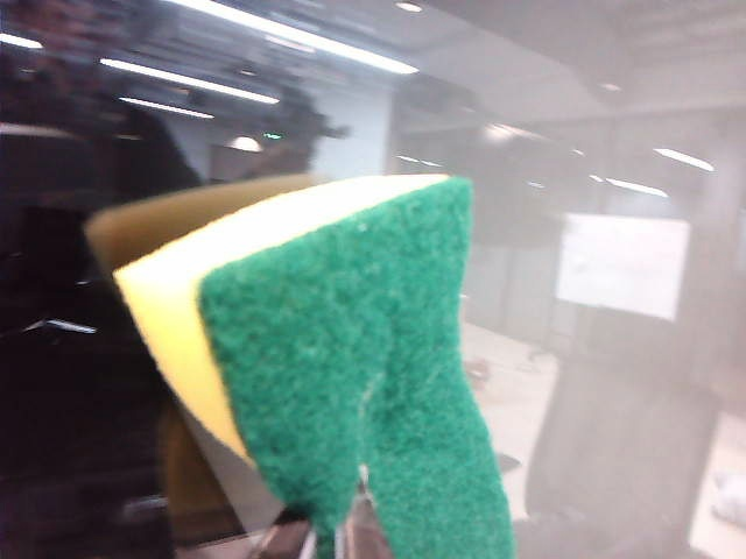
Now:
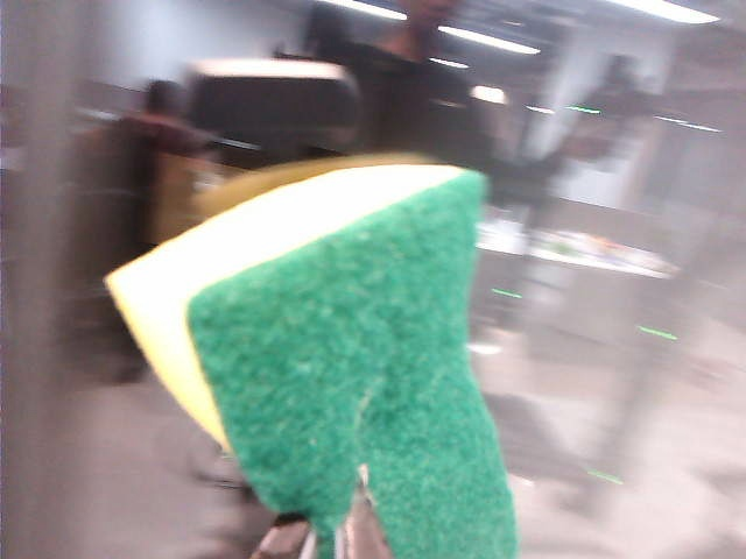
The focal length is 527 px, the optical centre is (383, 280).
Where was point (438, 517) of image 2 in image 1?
moved
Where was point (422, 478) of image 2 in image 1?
moved
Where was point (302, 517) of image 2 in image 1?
on the gripper
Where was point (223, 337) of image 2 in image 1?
moved
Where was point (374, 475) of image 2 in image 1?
moved
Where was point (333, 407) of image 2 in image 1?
moved
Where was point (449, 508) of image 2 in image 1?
moved
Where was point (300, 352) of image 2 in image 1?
moved
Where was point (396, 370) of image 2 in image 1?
moved
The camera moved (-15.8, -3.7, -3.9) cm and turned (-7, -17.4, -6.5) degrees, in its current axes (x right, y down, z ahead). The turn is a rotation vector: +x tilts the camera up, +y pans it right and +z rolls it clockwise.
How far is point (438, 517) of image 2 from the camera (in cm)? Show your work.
Same point in image 1: it moved, so can't triangulate
Estimated depth ≈ 10.1 cm
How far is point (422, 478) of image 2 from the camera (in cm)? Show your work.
Same point in image 1: it moved, so can't triangulate
Estimated depth ≈ 9.8 cm
